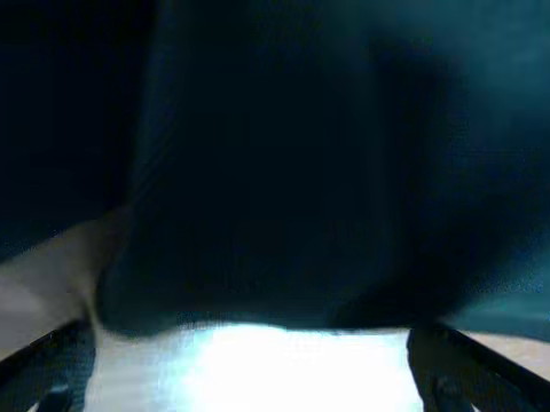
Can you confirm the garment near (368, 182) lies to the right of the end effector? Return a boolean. true
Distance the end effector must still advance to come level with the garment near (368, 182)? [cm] 1.6
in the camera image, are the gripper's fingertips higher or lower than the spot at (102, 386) higher
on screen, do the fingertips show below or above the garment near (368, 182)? below
